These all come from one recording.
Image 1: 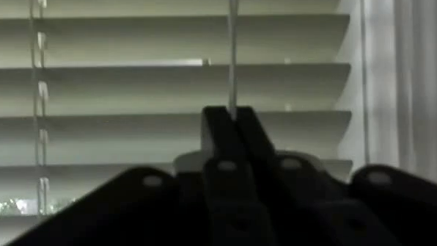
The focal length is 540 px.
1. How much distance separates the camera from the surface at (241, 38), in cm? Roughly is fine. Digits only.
23
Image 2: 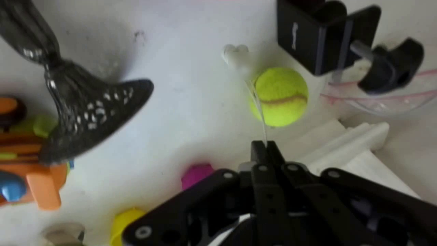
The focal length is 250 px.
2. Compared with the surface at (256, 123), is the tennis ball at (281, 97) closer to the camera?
yes
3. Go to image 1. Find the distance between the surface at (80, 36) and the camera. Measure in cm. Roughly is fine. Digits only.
21
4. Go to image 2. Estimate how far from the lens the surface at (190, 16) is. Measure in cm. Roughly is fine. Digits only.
21
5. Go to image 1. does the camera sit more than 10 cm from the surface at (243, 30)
yes
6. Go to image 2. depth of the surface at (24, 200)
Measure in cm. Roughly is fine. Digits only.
21
